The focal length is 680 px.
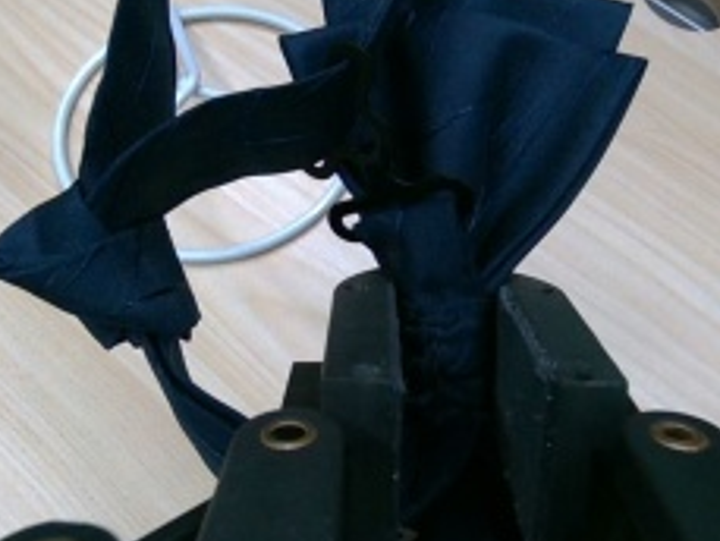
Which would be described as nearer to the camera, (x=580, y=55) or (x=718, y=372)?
(x=580, y=55)

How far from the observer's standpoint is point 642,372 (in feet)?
0.869

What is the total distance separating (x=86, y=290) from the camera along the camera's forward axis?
96mm

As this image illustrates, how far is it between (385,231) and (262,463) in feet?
0.137

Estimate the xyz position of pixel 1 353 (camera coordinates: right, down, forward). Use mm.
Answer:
(-137, 32, 264)

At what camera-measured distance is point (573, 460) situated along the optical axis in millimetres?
76

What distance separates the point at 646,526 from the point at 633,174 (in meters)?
0.269

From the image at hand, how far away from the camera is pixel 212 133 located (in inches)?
3.63

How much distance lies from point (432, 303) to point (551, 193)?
23mm

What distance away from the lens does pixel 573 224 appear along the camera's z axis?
29.3 cm

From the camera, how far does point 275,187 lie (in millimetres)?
298

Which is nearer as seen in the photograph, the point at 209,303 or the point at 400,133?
the point at 400,133

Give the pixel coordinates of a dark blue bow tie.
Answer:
[457, 130]

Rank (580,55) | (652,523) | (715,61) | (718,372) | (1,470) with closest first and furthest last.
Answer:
(652,523) < (580,55) < (1,470) < (718,372) < (715,61)

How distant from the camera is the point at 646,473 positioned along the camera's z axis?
0.065m

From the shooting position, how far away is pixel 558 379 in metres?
0.075

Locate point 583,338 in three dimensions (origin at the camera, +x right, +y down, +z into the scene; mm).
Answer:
(28, 8, 84)

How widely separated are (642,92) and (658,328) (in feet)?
0.395
